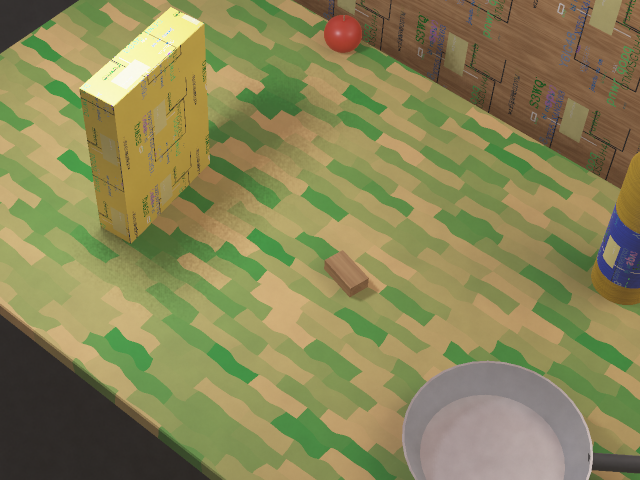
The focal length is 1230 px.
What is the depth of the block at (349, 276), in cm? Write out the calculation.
True size ≈ 6.6 cm
Edge pixels: (331, 256), (361, 290)
Apparent size = √((361 − 331)² + (290 − 256)²) = 45 px
Depth = focal length × true size / apparent size = 1230 × 6.6 / 45 = 180.4 cm
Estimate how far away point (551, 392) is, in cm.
160.4
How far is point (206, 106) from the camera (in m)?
1.777
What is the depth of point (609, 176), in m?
2.237
